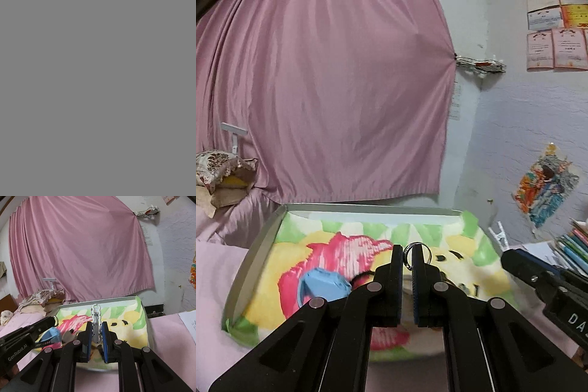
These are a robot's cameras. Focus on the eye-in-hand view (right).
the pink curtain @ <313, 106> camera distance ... 932 millimeters.
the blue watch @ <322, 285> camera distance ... 156 millimeters.
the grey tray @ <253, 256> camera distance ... 179 millimeters.
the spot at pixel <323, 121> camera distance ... 989 millimeters.
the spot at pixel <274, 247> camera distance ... 231 millimeters.
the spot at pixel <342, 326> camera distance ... 53 millimeters.
